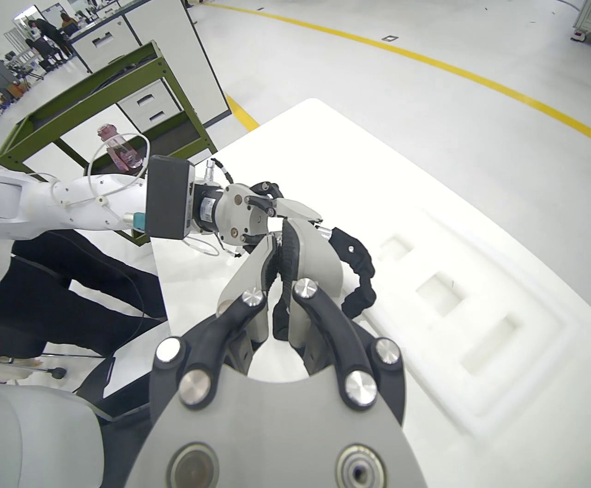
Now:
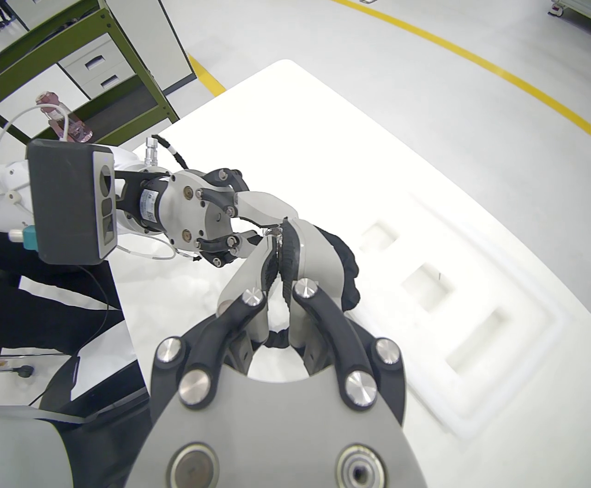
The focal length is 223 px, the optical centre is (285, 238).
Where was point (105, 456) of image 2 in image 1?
[129, 455]
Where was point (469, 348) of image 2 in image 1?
[482, 351]
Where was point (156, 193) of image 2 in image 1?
[213, 200]
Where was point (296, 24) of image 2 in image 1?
[321, 65]
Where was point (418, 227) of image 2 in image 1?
[432, 239]
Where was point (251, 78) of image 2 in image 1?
[282, 114]
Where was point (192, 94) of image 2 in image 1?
[228, 127]
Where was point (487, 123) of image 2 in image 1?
[509, 148]
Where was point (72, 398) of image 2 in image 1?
[104, 396]
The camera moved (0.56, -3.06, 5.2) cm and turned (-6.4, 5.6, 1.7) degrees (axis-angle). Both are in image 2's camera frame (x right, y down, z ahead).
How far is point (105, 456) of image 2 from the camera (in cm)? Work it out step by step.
Match in image 1: (129, 455)
Lens distortion: too large to triangulate
Depth ≈ 51.5 cm
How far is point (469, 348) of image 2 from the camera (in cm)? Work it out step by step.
Match in image 1: (482, 351)
Lens distortion: too large to triangulate
Depth ≈ 27.5 cm
